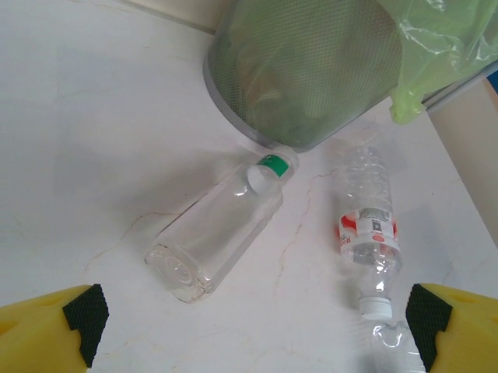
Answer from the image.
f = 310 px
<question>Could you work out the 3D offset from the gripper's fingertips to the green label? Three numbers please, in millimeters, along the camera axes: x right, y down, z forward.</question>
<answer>[24, -62, 242]</answer>
